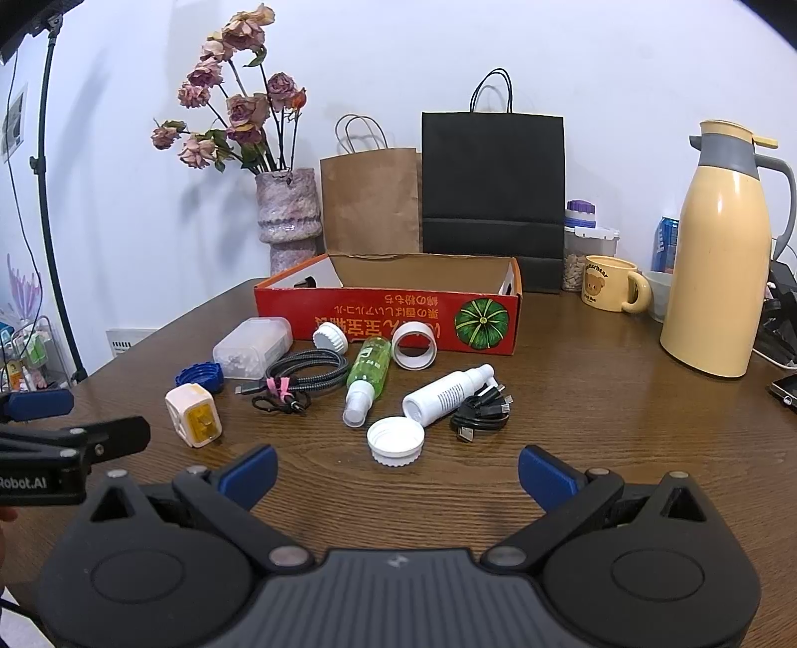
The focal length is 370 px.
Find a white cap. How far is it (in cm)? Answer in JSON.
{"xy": [328, 336], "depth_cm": 39.0}
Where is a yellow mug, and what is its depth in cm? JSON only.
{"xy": [610, 279], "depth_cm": 51.6}
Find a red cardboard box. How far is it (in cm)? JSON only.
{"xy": [468, 298], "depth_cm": 38.0}
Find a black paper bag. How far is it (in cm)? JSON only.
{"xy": [493, 169], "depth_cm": 55.9}
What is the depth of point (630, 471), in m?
0.226
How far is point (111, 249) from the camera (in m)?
0.909
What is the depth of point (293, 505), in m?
0.220
